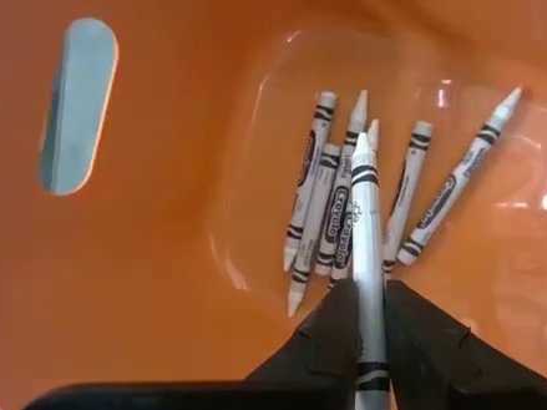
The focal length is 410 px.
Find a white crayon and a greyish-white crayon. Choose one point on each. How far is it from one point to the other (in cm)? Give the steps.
White crayon: pixel (324, 107), depth ≈ 19.5 cm
Greyish-white crayon: pixel (329, 156), depth ≈ 19.7 cm
Gap across the image ≈ 2.3 cm
Depth gap = 19.7 − 19.5 = 0.2 cm
Straight-line distance = √(gap across the image² + depth gap²) = √(2.3² + 0.2²) = 2.3 cm
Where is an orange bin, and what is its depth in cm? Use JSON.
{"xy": [114, 282], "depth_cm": 16.6}
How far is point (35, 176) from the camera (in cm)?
13.2
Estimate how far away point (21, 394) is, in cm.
12.5
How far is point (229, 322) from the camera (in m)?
0.197
